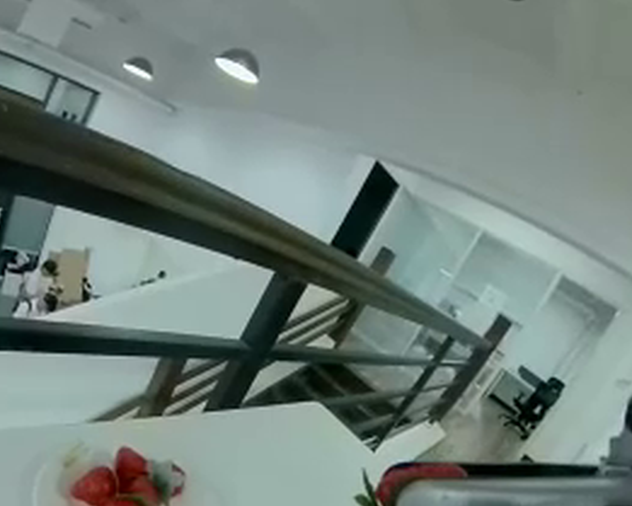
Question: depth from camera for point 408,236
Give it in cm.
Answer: 576 centimetres

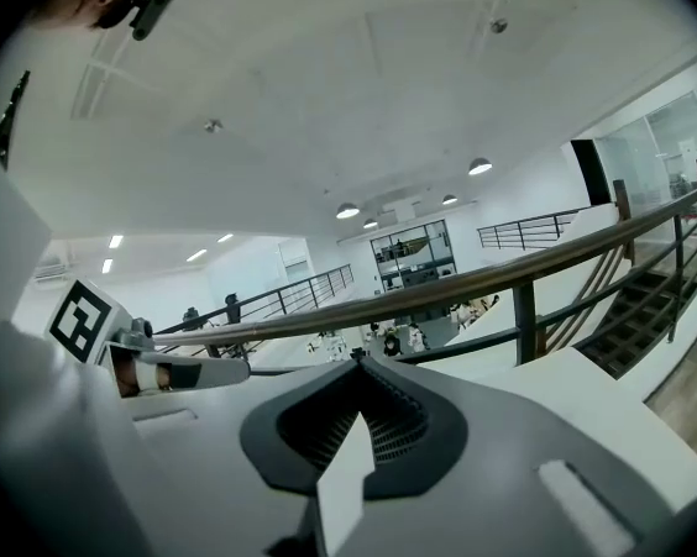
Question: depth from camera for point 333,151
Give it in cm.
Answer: 338 centimetres

